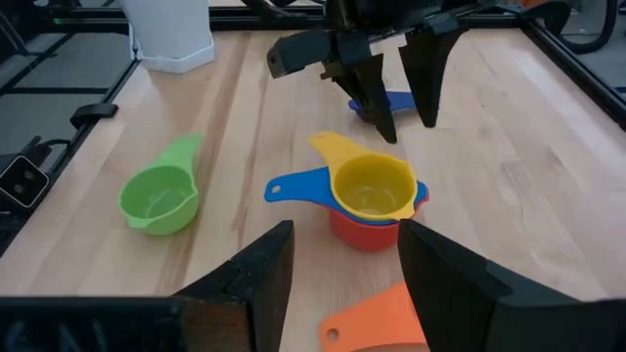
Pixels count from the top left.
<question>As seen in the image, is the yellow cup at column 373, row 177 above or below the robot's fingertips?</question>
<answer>above</answer>
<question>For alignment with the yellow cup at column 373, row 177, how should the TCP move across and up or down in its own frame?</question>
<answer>1.8 in to the right, then 2.1 in down</answer>
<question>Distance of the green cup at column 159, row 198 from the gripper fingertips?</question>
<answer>11.3 in</answer>
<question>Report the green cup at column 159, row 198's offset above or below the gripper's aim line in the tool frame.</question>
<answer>3.3 in down</answer>
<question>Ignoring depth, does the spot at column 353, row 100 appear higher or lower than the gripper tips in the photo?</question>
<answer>higher</answer>
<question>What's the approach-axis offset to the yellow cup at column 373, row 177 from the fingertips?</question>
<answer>7.6 in</answer>
